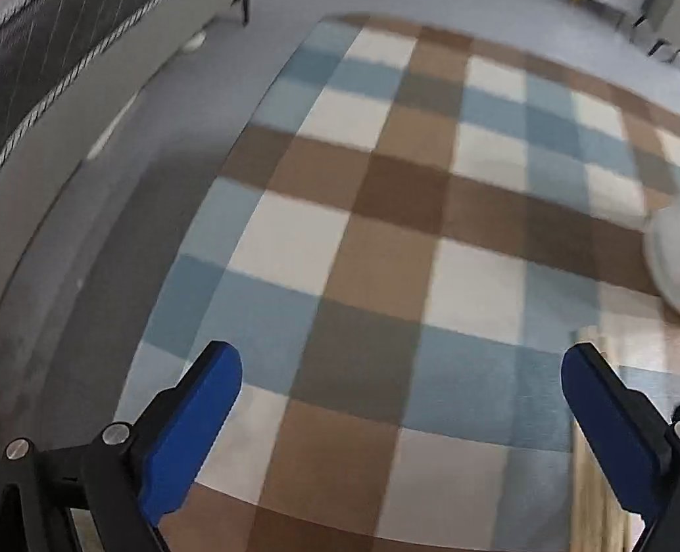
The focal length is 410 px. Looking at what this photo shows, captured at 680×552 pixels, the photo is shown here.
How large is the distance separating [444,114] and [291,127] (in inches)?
5.21

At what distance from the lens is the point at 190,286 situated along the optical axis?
9.43 inches

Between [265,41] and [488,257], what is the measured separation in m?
0.964

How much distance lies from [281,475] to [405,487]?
0.064 metres

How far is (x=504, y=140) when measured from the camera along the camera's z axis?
0.313 m

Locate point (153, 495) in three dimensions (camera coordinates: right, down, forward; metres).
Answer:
(-0.038, 0.043, 0.066)

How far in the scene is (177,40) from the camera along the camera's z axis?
2.321ft

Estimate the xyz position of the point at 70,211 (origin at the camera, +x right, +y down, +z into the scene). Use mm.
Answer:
(-535, -108, 661)

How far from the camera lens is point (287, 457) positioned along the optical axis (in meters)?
0.197

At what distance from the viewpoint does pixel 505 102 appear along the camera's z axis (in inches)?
13.31

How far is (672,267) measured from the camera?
0.224m

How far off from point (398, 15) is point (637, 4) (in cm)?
117.6

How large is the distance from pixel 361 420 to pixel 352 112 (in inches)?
9.43

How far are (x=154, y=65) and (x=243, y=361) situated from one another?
0.722 m

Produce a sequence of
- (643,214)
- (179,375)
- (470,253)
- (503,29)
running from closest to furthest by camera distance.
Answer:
1. (179,375)
2. (470,253)
3. (643,214)
4. (503,29)

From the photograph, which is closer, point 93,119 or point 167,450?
point 167,450

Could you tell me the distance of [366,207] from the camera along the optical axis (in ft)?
0.894

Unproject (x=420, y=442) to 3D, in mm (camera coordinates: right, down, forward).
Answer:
(40, 90, 202)

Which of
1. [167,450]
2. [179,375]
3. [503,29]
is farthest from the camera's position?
[503,29]

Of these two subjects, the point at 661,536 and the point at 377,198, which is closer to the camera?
the point at 661,536

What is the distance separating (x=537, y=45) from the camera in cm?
105.6

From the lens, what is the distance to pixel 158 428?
77 millimetres

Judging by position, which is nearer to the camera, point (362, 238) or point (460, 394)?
point (460, 394)
